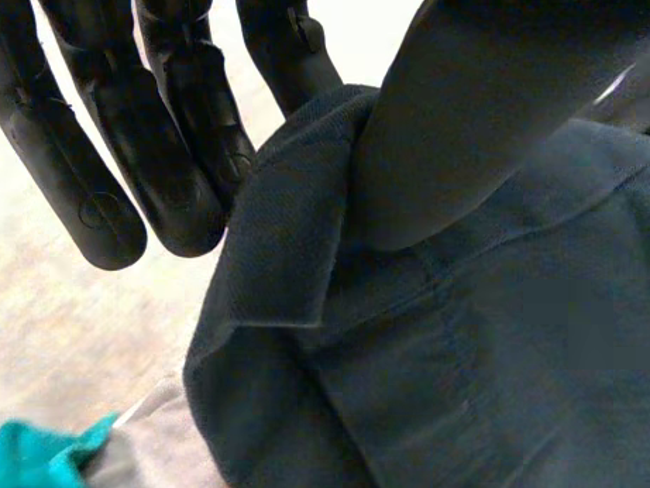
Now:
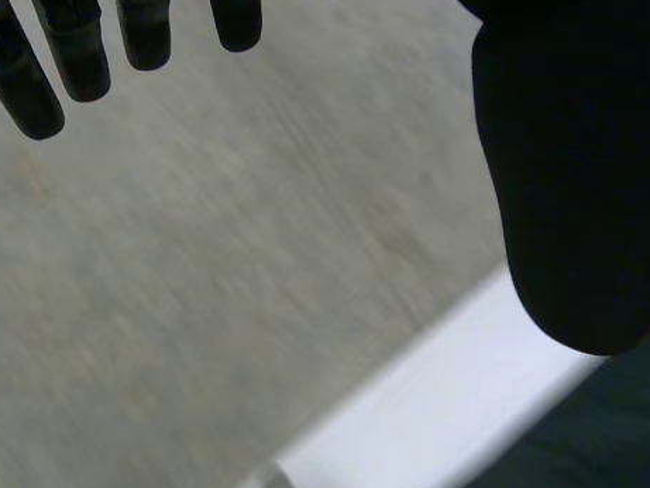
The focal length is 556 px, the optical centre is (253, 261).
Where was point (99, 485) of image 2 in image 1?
[37, 394]
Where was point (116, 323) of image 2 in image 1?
[40, 268]
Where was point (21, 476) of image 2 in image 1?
out of view
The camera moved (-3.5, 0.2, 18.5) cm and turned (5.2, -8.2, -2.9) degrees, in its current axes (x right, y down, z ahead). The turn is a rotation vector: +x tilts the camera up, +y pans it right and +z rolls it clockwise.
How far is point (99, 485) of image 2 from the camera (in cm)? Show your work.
Same point in image 1: (37, 394)
Lens distortion: small
With the camera's turn undone = (37, 394) rotated by (-5.2, 8.2, 2.9) degrees = (113, 432)
Shift in y = 432 - 485 = -53 px
Pixels from centre = 432 - 261 = 171 px
Depth = (focal length × move down - pixels from centre × move ahead) / shift = (556 × 0.2 - 171 × 18.5) / (-53) = (111.2 - 3163.5) / (-53) = -3052.3 / (-53) = 57.6 cm
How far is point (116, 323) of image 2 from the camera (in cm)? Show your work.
Same point in image 1: (40, 268)
Lens distortion: small
With the camera's turn undone = (40, 268) rotated by (-5.2, 8.2, 2.9) degrees = (125, 309)
Shift in y = 309 - 323 = -14 px
Pixels from centre = 309 - 261 = 48 px
Depth = (focal length × move down - pixels from centre × move ahead) / shift = (556 × 0.2 - 48 × 18.5) / (-14) = (111.2 - 888) / (-14) = -776.8 / (-14) = 55.5 cm
